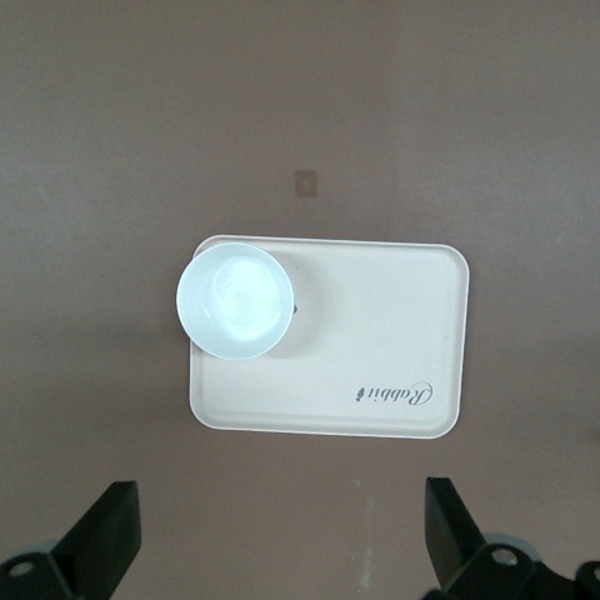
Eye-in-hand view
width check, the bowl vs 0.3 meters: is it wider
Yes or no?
no
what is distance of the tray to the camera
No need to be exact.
Approximately 0.55 meters.
